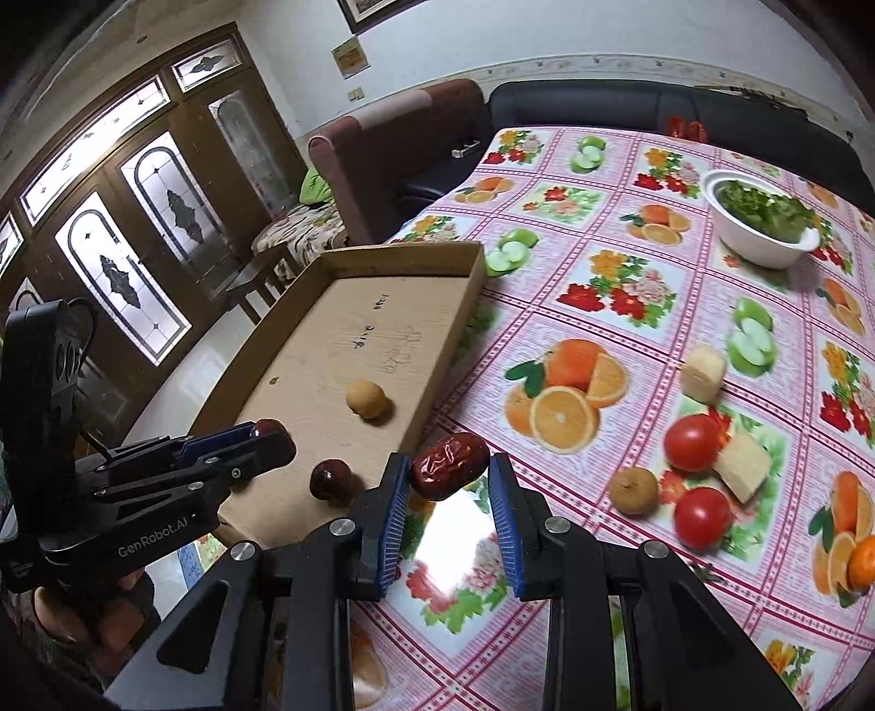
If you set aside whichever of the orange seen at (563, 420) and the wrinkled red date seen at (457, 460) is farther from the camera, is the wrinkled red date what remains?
yes
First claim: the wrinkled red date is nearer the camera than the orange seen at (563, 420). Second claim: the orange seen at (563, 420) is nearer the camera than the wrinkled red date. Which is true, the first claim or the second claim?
the first claim
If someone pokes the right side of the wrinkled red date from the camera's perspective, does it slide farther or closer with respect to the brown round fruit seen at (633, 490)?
farther
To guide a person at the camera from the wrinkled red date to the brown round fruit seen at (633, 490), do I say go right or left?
right
